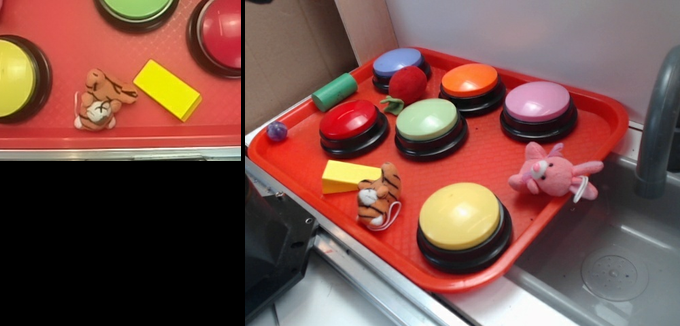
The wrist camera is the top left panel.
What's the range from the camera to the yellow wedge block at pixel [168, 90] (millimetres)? ~276mm
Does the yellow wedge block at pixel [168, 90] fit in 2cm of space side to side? no
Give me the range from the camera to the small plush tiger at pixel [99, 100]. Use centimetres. ~26cm
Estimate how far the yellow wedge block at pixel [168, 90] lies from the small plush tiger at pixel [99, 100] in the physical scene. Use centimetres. ~7cm
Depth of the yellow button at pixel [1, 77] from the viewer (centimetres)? ~25cm
